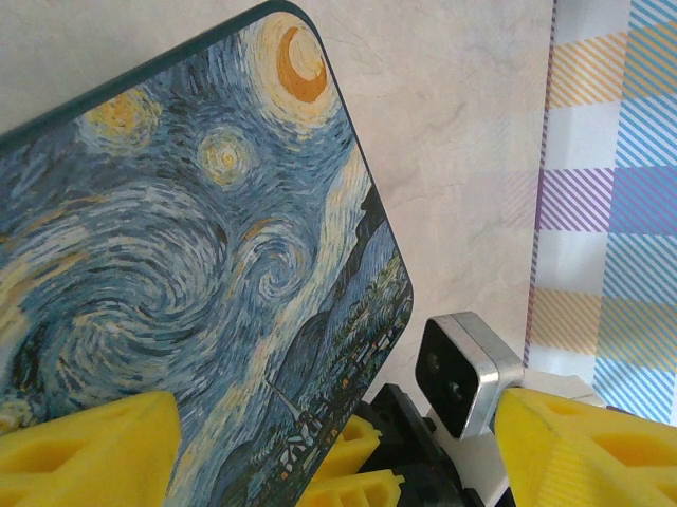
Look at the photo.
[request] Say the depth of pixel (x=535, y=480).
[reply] Maybe 3.0 inches.
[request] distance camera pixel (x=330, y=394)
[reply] Roughly 5.6 inches from the viewpoint.
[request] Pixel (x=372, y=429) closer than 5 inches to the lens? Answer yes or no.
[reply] No.
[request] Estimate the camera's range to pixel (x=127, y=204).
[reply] Depth: 3.3 inches.
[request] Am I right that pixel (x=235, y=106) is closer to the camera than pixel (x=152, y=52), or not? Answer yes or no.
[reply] Yes.
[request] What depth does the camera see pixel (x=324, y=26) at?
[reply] It's about 9.0 inches away.
